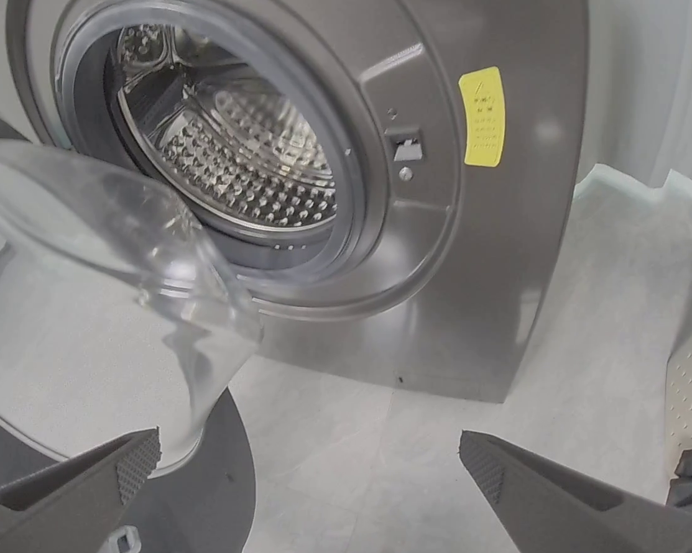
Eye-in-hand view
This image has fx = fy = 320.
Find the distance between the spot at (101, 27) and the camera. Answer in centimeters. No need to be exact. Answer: ~15 cm
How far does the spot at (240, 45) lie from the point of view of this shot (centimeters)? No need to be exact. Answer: ~15 cm
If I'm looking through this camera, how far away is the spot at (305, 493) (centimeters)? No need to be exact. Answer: ~49 cm
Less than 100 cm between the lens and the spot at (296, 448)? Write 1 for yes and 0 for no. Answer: 1
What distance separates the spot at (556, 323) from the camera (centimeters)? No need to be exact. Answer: ~55 cm
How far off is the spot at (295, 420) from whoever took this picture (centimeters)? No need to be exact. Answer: ~58 cm
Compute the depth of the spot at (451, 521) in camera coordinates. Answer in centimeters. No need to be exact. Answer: ~41 cm
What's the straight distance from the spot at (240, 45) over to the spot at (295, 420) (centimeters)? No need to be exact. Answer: ~59 cm
